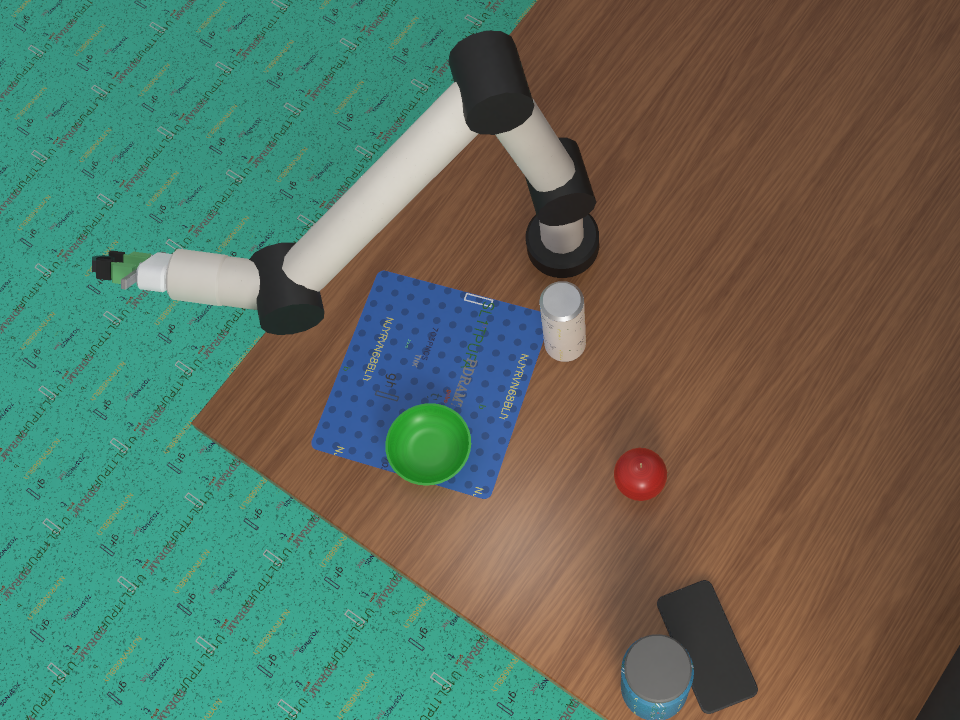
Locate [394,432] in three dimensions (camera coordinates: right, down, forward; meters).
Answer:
(-0.107, 0.090, 1.670)

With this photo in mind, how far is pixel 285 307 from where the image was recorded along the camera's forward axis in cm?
146.4

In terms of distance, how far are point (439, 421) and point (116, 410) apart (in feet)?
3.28

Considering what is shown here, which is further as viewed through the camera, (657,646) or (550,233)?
(550,233)

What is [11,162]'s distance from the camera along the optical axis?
106.13 inches

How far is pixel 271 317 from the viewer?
1478 mm

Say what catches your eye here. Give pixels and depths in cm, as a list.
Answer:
- phone (708, 646): 154.7 cm
- can (563, 321): 158.6 cm

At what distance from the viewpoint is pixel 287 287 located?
147.1cm

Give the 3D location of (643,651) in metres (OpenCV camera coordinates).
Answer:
(0.174, 0.310, 1.426)

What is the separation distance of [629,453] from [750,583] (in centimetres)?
20.7

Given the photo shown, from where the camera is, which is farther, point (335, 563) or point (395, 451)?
point (335, 563)

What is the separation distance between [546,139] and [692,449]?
433 mm

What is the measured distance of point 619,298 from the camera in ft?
5.69

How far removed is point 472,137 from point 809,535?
0.62m

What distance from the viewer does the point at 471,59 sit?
1.37m

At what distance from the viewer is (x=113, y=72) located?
2757 millimetres

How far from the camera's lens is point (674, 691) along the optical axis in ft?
4.62
